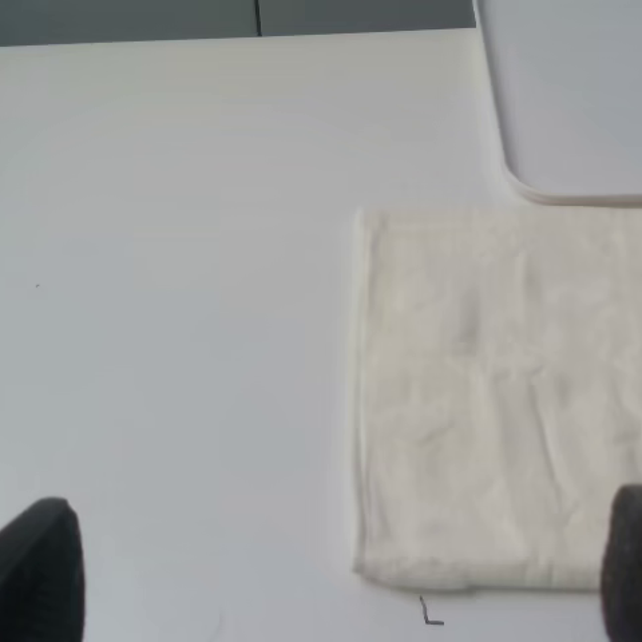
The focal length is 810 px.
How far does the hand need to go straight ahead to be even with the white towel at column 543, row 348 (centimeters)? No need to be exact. I'd say 29cm.
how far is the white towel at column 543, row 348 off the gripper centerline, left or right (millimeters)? It comes to 119mm to the right.
